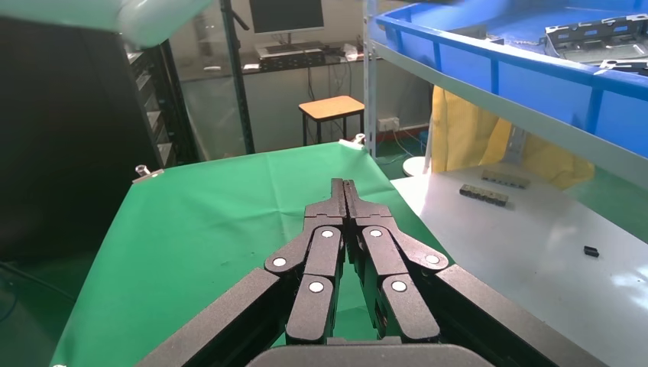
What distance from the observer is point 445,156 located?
927 millimetres
